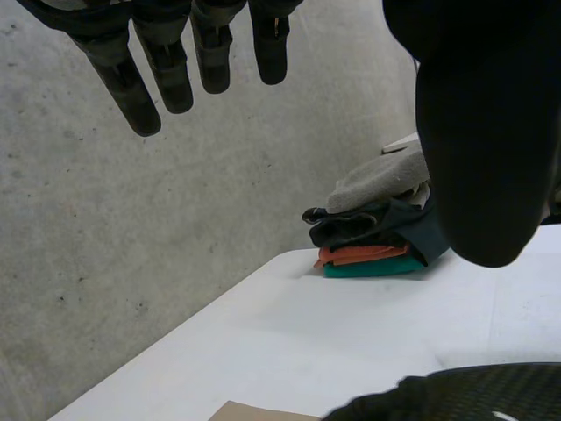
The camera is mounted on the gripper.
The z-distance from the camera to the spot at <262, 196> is 0.950 m.
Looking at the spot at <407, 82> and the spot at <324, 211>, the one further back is the spot at <407, 82>.
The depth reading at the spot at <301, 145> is 1.140 m.
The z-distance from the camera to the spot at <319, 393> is 0.374 m.
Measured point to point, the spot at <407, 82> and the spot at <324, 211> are 1.987 m apart.
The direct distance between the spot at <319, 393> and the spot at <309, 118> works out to 0.989 m.
